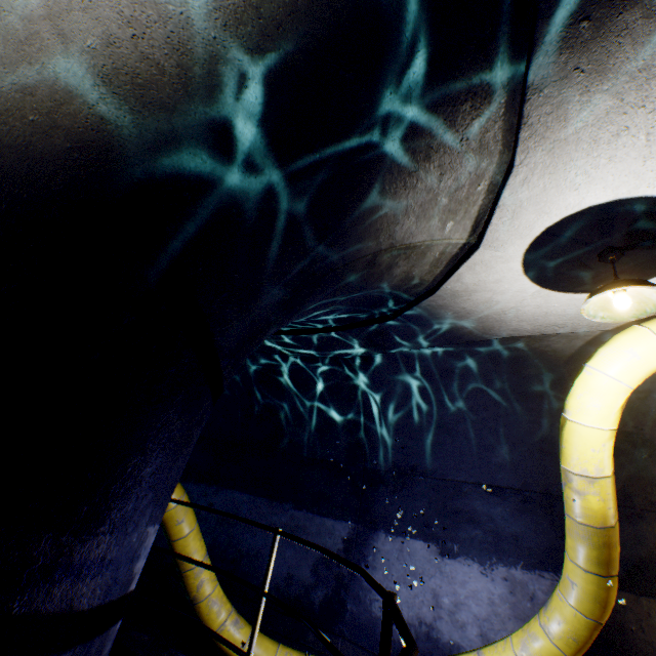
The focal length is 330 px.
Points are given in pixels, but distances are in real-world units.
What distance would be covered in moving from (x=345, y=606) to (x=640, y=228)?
641cm

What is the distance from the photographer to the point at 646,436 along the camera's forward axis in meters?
4.05

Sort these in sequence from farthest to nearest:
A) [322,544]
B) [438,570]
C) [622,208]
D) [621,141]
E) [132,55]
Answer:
[322,544], [438,570], [622,208], [621,141], [132,55]

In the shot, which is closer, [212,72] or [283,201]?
[212,72]

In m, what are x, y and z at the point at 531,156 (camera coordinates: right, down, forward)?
(1.28, -1.08, 2.06)

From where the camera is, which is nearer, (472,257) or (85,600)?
(85,600)

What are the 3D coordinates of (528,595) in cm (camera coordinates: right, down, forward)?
(252, 336, 412)

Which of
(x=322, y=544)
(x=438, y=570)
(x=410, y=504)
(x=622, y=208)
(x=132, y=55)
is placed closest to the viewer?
(x=132, y=55)

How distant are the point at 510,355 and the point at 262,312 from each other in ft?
11.5

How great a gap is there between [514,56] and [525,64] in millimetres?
81

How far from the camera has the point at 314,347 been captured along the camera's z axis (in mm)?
5488

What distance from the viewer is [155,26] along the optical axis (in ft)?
4.56

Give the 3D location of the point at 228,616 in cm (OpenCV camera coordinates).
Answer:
(-139, 401, 455)

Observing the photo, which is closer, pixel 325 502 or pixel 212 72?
pixel 212 72

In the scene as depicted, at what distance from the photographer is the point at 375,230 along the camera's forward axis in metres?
2.52

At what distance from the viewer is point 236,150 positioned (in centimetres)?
169

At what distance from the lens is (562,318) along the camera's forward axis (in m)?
3.46

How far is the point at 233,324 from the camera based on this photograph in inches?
82.8

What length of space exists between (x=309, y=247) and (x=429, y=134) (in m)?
1.02

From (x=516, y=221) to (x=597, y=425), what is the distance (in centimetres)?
207

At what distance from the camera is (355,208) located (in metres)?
2.24

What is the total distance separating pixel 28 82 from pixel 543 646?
5.87 metres

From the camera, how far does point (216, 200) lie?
1744 millimetres
